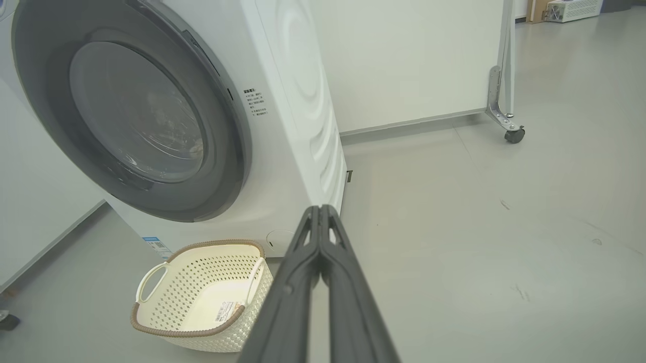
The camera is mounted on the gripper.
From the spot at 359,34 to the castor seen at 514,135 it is 26.7 inches.
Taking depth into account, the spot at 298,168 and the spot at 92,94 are 18.4 inches apart.
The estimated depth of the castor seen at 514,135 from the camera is 35.1 inches.
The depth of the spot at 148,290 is 23.0 inches.
